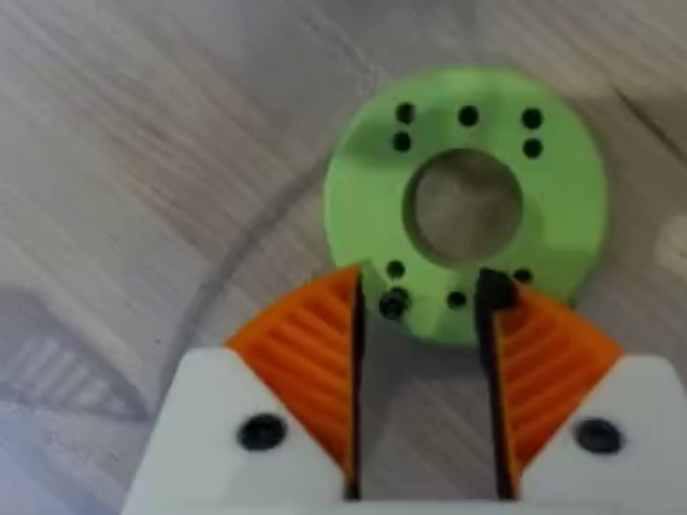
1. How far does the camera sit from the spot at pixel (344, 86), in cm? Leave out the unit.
21.9
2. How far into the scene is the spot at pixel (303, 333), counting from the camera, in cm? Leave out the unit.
17.5
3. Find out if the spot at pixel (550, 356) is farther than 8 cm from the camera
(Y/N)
Y
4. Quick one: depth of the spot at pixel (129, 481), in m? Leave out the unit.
0.260
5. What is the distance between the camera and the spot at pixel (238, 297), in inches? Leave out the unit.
9.4
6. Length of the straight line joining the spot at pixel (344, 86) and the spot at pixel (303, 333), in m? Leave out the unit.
0.090
